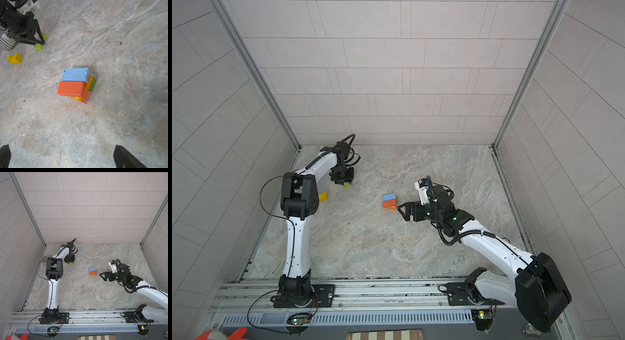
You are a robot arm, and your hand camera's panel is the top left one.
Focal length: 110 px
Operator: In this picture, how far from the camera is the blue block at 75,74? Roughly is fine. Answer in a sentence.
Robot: The range from the camera to the blue block at 75,74 is 24 centimetres.
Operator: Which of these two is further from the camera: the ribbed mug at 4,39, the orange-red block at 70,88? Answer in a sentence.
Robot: From the camera's viewpoint, the farther of the ribbed mug at 4,39 and the orange-red block at 70,88 is the ribbed mug.
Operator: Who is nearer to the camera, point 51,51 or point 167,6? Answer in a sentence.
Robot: For point 51,51 versus point 167,6, closer to the camera is point 167,6.
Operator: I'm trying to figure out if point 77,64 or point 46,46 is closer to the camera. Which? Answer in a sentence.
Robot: Between point 77,64 and point 46,46, the one that comes first in depth is point 77,64.
